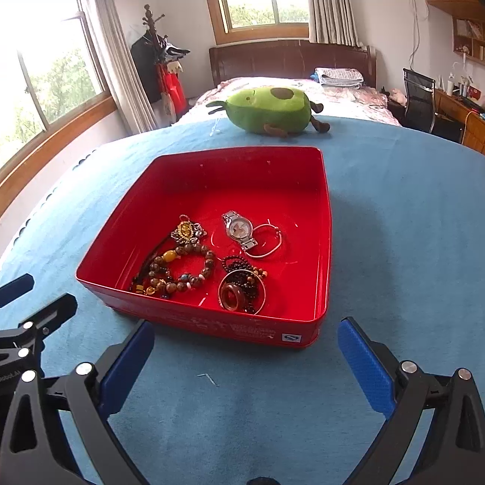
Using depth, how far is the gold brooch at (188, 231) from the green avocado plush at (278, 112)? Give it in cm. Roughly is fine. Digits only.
30
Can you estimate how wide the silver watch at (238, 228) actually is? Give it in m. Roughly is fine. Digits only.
0.03
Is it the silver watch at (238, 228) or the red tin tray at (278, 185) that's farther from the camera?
red tin tray
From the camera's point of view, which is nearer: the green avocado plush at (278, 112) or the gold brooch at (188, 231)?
gold brooch
